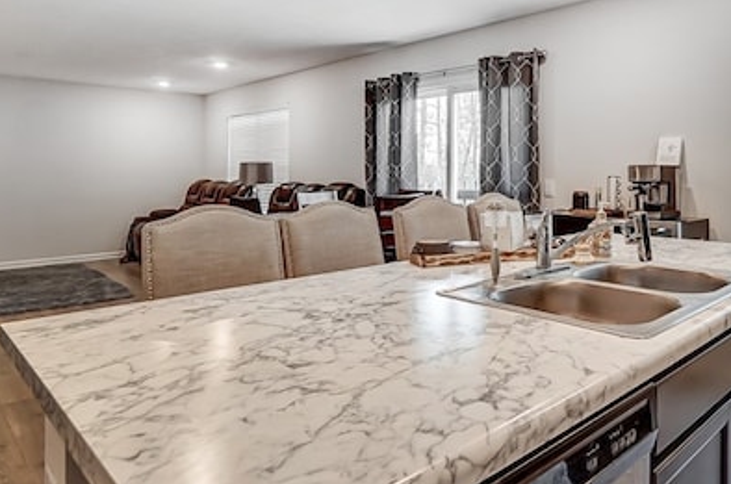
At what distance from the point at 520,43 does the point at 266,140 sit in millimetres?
4293

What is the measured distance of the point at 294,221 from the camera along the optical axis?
84.0 inches

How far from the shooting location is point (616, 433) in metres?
0.87

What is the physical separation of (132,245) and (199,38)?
3.51 meters

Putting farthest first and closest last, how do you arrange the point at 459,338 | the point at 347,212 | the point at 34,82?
the point at 34,82
the point at 347,212
the point at 459,338

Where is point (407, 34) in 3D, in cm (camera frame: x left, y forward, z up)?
(-39, 484, 189)

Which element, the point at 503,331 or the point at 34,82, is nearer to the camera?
the point at 503,331

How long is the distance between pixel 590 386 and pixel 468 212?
187 cm

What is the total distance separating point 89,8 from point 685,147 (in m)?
4.44

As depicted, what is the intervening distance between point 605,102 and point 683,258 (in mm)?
2066

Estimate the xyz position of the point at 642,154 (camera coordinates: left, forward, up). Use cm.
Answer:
(-185, 339, 58)

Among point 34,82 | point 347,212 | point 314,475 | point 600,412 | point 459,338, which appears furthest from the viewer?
point 34,82

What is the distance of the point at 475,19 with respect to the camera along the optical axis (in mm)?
4231

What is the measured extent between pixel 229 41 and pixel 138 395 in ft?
16.6

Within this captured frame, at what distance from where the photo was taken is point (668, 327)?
3.44 ft

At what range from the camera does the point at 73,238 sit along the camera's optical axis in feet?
27.4

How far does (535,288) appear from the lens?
155cm

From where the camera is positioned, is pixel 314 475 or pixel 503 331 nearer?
pixel 314 475

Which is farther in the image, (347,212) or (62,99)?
(62,99)

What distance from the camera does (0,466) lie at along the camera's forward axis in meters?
2.79

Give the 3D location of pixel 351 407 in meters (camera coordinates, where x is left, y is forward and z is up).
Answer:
(0.01, 0.79, -0.22)

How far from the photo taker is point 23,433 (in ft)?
10.2

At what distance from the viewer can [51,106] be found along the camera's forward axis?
26.3 feet
